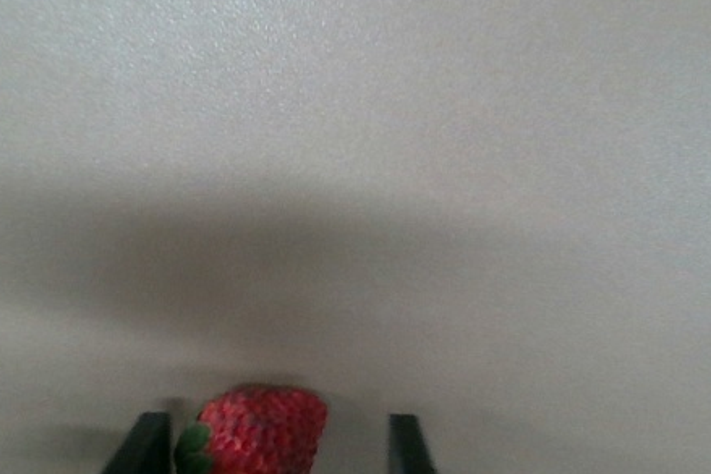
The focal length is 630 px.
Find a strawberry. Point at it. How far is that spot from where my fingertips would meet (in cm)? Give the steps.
Where the fingertips would meet: at (278, 446), depth ≈ 16.4 cm
Strawberry: at (245, 453), depth ≈ 14.0 cm
Forward = object depth - fingertip depth = 14.0 - 16.4 = -2.4 cm
Right of the fingertips ≈ -0.6 cm
Down from the fingertips ≈ -0.8 cm
Straight-line distance = sqrt(forward^2 + right^2 + down^2) = sqrt((-2.4)^2 + (-0.6)^2 + (-0.8)^2) = 2.6 cm
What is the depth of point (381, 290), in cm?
16.4
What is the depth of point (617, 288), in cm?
17.3
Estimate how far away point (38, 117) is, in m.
0.148
